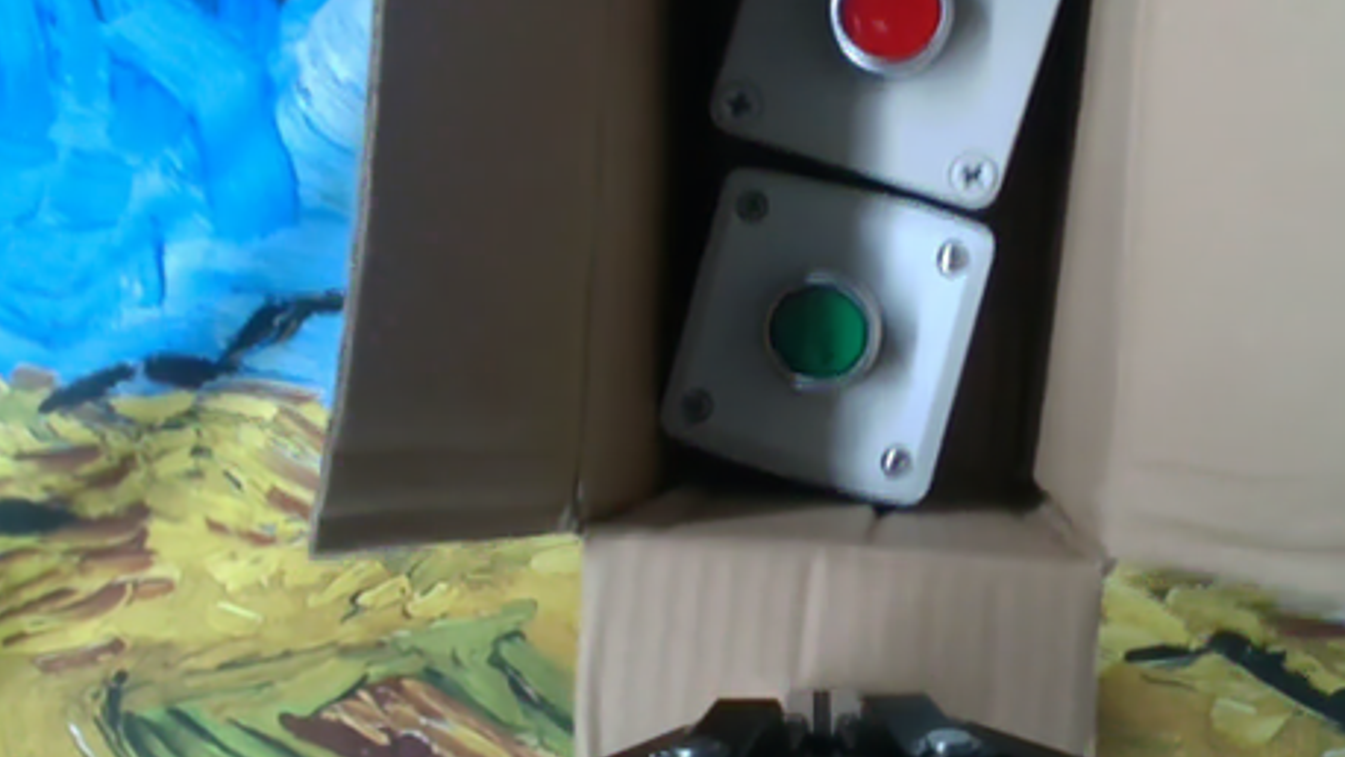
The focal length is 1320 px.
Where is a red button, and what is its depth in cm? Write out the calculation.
Pixel: (891, 4)
Endpoints: (838, 11), (944, 11)
Size in the image = 944 - 838 = 106 px
Actual size ~ 2.4 cm
Distance from the camera = focal length * actual size / size in the image = 1320 * 2.4 / 106 = 29.9 cm
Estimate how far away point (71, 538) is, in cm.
39.8
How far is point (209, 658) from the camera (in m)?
0.401
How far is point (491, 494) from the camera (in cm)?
24.6
